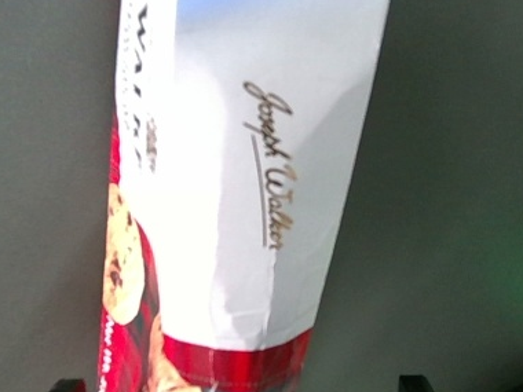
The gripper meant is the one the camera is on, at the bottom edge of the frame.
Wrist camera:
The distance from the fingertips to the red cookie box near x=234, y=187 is 8.8 cm.
